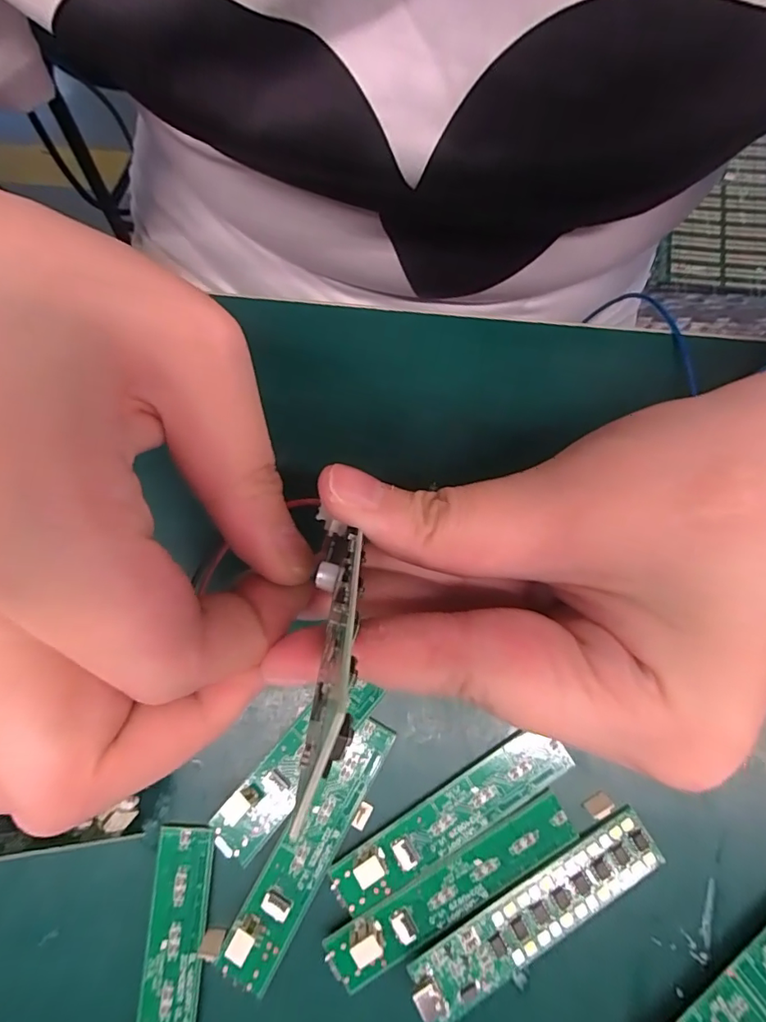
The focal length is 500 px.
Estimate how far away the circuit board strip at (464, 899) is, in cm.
15.2
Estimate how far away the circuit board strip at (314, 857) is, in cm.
15.5
